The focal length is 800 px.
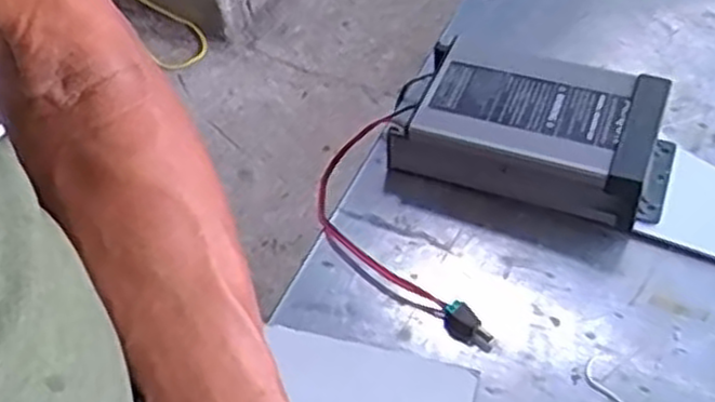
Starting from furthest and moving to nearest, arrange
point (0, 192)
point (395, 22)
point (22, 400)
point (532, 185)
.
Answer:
1. point (395, 22)
2. point (532, 185)
3. point (0, 192)
4. point (22, 400)

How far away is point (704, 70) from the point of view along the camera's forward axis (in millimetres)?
647

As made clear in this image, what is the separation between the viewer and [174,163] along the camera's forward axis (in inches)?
13.29

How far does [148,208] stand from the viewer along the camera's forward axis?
0.327m

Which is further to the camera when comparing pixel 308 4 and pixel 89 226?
pixel 308 4

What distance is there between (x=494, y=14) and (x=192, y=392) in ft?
1.652

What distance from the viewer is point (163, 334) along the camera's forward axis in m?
0.323

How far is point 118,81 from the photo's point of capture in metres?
0.332

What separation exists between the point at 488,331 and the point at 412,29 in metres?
1.490

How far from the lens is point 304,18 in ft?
6.414

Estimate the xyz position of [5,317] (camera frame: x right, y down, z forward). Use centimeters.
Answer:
(-10.7, 3.6, 24.5)

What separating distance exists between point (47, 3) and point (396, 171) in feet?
1.072

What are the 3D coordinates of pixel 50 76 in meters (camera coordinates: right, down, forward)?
(-0.124, -0.050, 0.324)

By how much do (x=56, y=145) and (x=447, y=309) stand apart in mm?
262

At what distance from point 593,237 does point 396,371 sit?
17.0 cm

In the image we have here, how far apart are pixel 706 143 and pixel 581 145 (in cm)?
13.9

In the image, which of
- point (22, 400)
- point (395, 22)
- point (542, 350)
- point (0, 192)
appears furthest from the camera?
point (395, 22)

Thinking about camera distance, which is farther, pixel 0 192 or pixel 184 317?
pixel 184 317

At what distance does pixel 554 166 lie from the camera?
0.523 meters

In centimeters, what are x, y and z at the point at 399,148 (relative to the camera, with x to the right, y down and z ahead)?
(3.0, -3.7, 56.3)

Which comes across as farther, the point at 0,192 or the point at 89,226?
the point at 89,226

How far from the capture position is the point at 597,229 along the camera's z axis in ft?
1.787

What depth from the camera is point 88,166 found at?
0.332 metres
